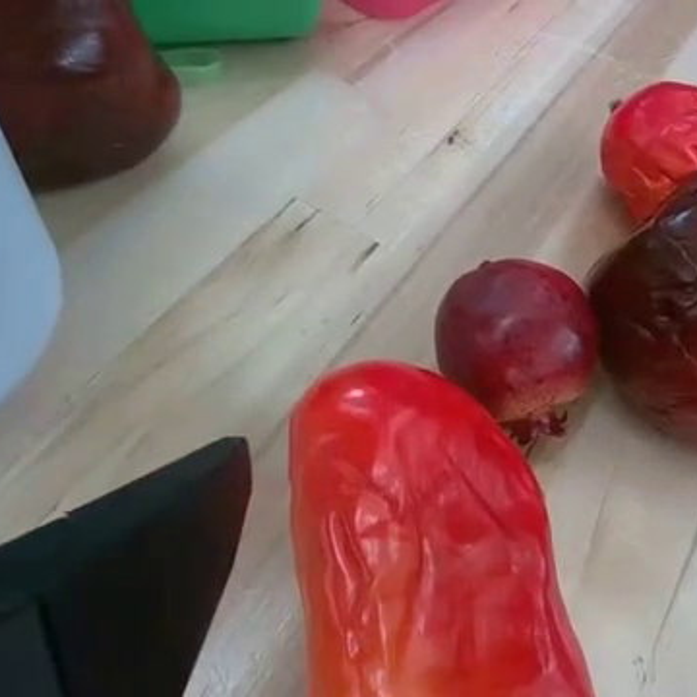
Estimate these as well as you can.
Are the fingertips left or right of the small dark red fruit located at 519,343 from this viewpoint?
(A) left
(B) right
(A)

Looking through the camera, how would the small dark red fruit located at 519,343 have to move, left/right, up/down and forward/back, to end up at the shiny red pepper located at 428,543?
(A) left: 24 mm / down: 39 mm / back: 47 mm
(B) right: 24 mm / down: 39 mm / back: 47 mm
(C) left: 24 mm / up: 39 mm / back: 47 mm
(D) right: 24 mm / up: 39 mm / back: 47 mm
(A)

